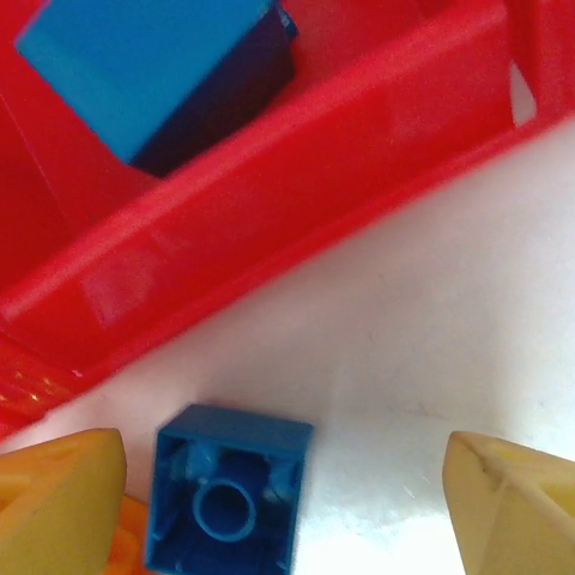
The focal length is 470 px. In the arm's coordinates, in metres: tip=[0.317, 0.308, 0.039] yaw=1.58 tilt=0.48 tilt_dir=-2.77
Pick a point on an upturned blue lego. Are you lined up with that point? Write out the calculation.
Upturned blue lego: pixel (228, 507)
Going straight down, the gripper lands at: (288, 450)
Error right in the picture ≈ -0.014 m
Error up in the picture ≈ -0.015 m
Picture right, in the arm's axes = (cos(yaw), sin(yaw)) = (cos(1.58), sin(1.58)) = (-0.009, 1.000)
Picture up, in the arm's axes = (-sin(yaw), cos(yaw)) = (-1.000, -0.009)
Move = error right · picture right + error up · picture up = -0.014 · (-0.009, 1.000) + (-0.015) · (-1.000, -0.009) = (0.015, -0.014) m
Goal = tip + move = (0.317, 0.308) + (0.015, -0.014) = (0.332, 0.294) m
Length of the move = √(0.015² + (-0.014)²) = 0.021 m
Lined up (within 0.02 m)? 0.021 ≥ 0.02, so no
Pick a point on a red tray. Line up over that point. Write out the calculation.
Red tray: pixel (259, 204)
Going straight down, the gripper lands at: (288, 450)
Error right in the picture ≈ -0.002 m
Error up in the picture ≈ 0.047 m
Picture right, in the arm's axes = (cos(yaw), sin(yaw)) = (cos(1.58), sin(1.58)) = (-0.009, 1.000)
Picture up, in the arm's axes = (-sin(yaw), cos(yaw)) = (-1.000, -0.009)
Move = error right · picture right + error up · picture up = -0.002 · (-0.009, 1.000) + 0.047 · (-1.000, -0.009) = (-0.047, -0.002) m
Goal = tip + move = (0.317, 0.308) + (-0.047, -0.002) = (0.270, 0.306) m
Length of the move = √((-0.047)² + (-0.002)²) = 0.047 m
Lined up before moving (within 0.02 m)? 0.047 ≥ 0.02, so no
